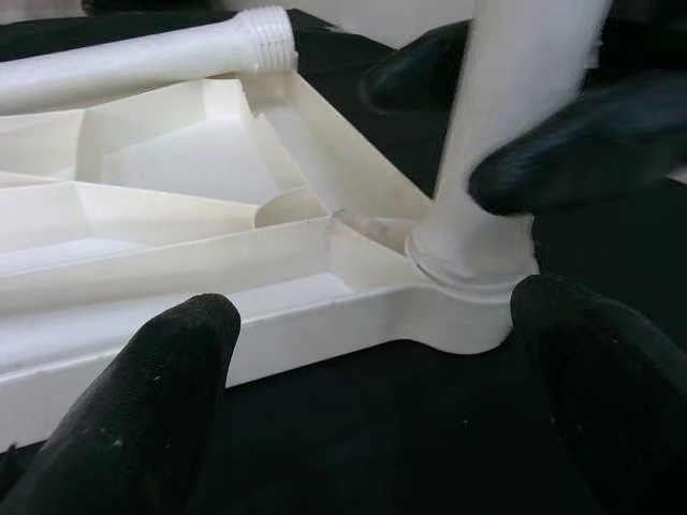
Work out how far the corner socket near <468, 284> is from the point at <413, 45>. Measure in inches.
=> Just about 3.6 inches.
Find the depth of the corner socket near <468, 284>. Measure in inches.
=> 6.8 inches, roughly.
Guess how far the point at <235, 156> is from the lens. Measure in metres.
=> 0.327 metres or so.
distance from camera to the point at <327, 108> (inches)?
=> Somewhere near 12.6 inches.
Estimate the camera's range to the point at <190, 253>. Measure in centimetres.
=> I'd estimate 19.3 centimetres.
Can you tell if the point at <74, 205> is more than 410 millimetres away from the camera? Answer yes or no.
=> No
